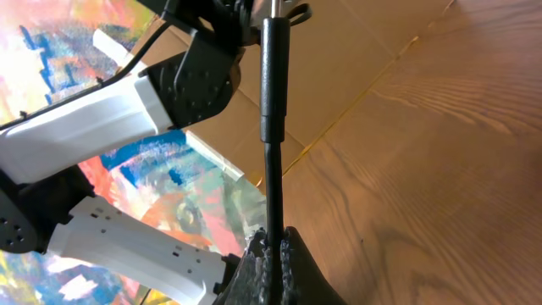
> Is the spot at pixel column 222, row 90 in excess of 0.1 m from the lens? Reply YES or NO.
YES
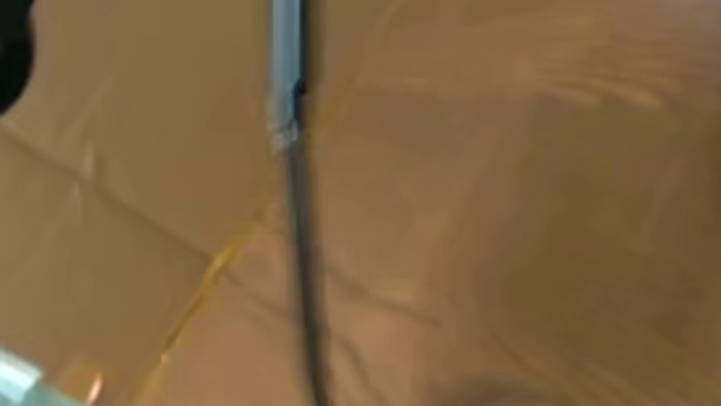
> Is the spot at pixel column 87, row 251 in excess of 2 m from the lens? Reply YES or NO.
NO
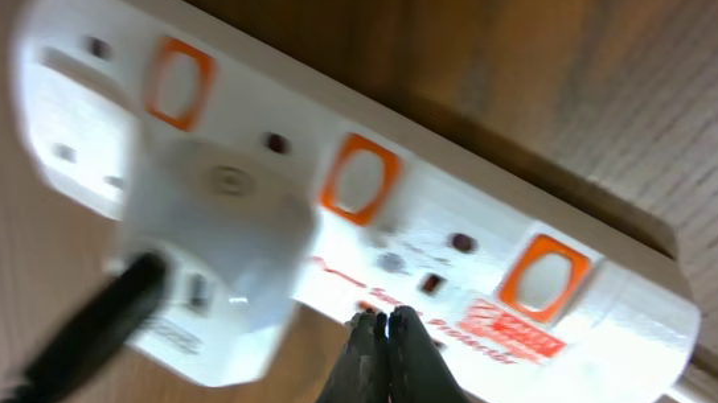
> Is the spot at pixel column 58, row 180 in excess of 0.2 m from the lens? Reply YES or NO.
NO
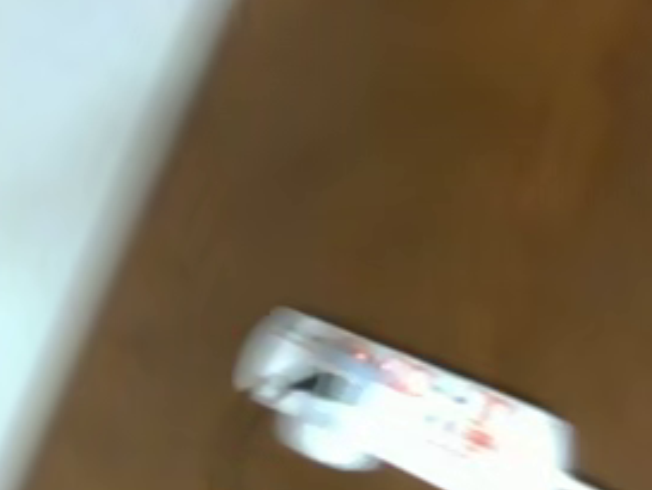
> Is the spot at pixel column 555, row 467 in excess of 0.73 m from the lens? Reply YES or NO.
NO
